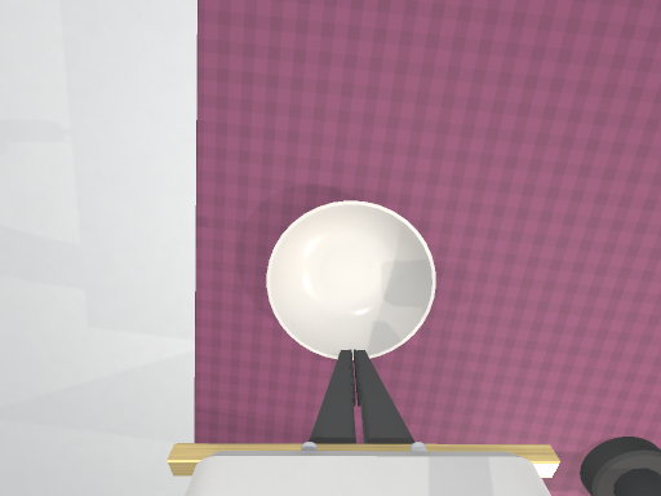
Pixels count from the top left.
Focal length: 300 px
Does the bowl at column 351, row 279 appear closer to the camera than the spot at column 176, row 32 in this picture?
Yep

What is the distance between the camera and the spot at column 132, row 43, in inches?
39.6 inches

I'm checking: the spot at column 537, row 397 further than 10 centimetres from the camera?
Yep

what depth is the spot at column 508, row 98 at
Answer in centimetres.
25.5 centimetres

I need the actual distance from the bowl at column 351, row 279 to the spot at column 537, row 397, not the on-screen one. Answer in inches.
9.5 inches

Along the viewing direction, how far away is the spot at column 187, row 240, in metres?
1.159 metres

